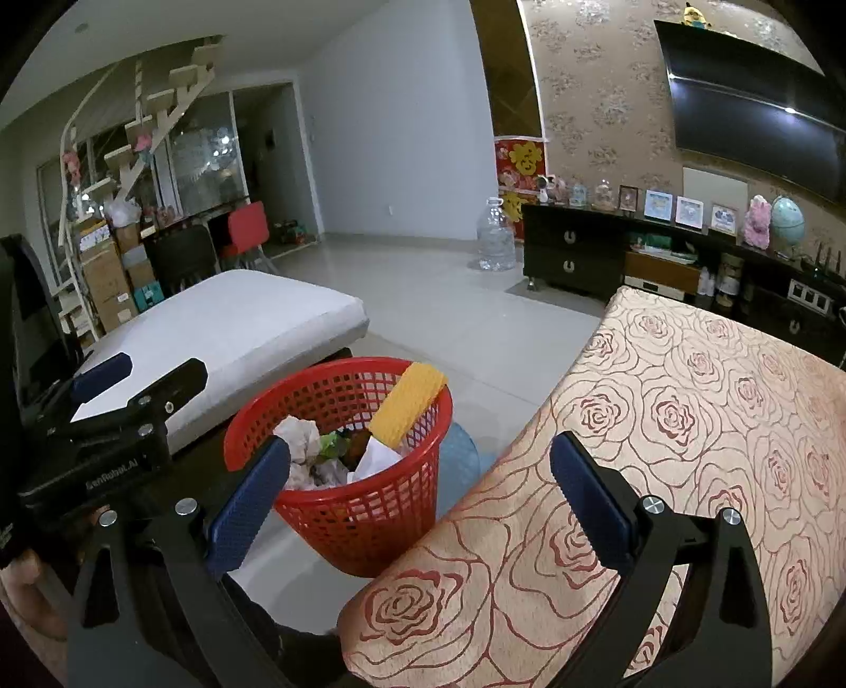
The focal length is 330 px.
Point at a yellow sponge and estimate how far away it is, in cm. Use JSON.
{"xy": [421, 383], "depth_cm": 28.0}
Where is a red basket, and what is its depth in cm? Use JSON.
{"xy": [359, 526], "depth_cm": 22.6}
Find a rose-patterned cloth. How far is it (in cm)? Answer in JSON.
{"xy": [492, 617], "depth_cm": 16.5}
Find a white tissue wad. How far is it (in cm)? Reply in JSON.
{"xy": [380, 457], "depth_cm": 26.5}
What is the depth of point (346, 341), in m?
0.640
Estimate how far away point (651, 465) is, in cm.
24.2
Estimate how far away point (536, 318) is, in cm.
134.0
